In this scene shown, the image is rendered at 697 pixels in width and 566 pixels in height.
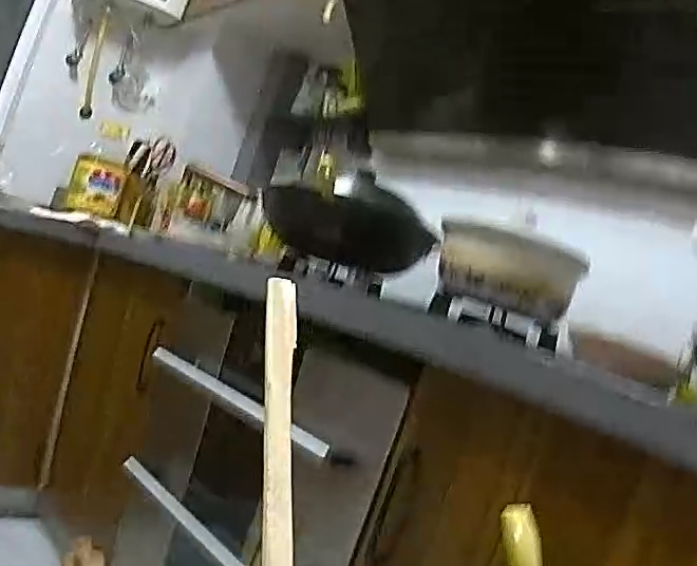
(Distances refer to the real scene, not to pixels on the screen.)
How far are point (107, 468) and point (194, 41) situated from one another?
143.7cm

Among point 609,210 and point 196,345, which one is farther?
point 609,210

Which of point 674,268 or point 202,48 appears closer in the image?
point 674,268

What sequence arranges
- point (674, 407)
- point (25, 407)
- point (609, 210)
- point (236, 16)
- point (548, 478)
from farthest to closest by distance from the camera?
point (236, 16), point (25, 407), point (609, 210), point (548, 478), point (674, 407)

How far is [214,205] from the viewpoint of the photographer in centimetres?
192.4

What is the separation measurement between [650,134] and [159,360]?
97.2 centimetres

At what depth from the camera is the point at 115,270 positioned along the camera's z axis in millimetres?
1420

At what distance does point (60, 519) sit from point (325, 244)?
91.7 cm

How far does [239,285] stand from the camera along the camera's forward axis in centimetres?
98.9

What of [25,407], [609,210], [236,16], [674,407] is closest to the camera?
[674,407]

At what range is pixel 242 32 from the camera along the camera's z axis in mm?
1955

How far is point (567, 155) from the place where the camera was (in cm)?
125.7

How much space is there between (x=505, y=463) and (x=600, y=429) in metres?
0.11

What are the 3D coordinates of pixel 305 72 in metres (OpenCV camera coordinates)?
(-0.119, -0.677, 1.998)

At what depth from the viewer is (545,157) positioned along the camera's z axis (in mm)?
1309

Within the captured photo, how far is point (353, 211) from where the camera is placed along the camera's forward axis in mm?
1184

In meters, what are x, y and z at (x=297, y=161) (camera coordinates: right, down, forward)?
(-0.148, -0.374, 1.958)

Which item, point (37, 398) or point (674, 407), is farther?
point (37, 398)

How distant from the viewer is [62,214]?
145.9cm

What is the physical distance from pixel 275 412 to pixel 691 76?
3.648ft

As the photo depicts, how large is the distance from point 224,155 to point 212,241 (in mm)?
397

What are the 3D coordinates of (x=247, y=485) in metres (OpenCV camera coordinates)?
(-0.144, 0.289, 0.895)

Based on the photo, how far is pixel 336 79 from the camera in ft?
5.81
